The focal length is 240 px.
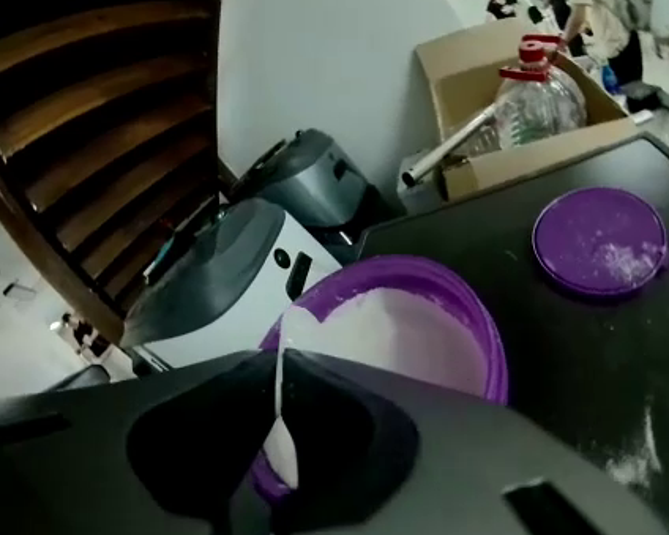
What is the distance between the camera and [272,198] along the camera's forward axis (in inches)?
37.49

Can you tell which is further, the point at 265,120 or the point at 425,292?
the point at 265,120

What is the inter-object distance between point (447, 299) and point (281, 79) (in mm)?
1386

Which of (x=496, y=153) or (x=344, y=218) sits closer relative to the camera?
(x=496, y=153)

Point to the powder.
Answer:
[401, 327]

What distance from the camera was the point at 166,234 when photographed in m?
1.420

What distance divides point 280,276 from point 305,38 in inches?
46.34

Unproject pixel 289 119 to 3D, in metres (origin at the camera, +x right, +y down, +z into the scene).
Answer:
(-0.237, -0.862, 1.206)

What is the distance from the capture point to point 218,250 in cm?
43.0

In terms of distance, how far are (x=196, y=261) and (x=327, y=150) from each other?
808mm

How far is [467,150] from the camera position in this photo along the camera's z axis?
1.824ft

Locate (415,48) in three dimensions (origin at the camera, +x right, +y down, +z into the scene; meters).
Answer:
(0.425, -0.970, 0.826)

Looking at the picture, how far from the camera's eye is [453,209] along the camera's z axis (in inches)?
16.54

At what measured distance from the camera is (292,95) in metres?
1.092

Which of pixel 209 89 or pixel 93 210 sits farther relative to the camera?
pixel 209 89

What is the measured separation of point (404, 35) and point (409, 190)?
73.6 centimetres

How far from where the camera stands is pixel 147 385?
0.056 metres

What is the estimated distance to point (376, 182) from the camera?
4.565ft

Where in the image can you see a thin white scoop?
[280,433]
